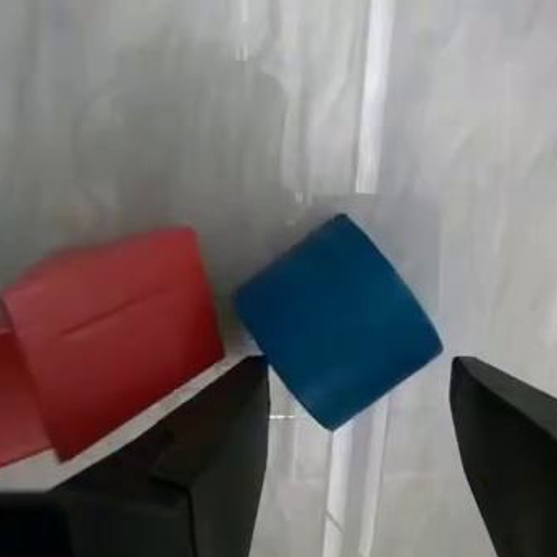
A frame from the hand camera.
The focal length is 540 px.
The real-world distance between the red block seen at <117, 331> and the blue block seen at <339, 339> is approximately 4.1 centimeters.
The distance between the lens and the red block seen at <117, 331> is 9.9 centimeters.
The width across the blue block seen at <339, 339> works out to 2.9 centimeters.
